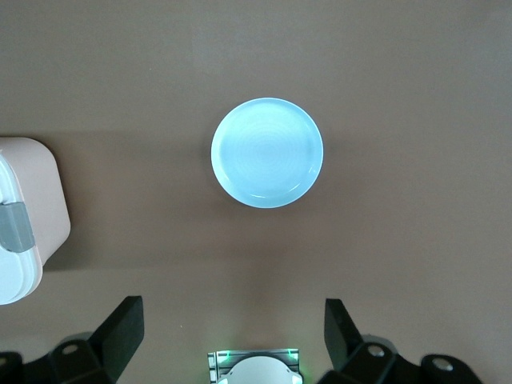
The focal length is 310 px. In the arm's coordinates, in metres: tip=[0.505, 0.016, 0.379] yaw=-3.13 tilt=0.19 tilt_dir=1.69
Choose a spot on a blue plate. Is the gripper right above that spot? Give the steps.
Blue plate: pixel (267, 148)
Where the gripper would land: (244, 162)
Error right in the picture: about 0.038 m
Error up in the picture: about 0.023 m
Picture right, in the arm's axes = (cos(yaw), sin(yaw)) = (cos(-3.13), sin(-3.13)) = (-1.000, -0.012)
Picture up, in the arm's axes = (-sin(yaw), cos(yaw)) = (0.012, -1.000)
Move = error right * picture right + error up * picture up = 0.038 * (-1.000, -0.012) + 0.023 * (0.012, -1.000) = (-0.038, -0.023) m
Goal = tip + move = (0.505, 0.016) + (-0.038, -0.023) = (0.467, -0.007) m
Length of the move = sqrt((-0.038)^2 + (-0.023)^2) = 0.044 m
Lined up (within 0.02 m)? 0.044 >= 0.02, so no
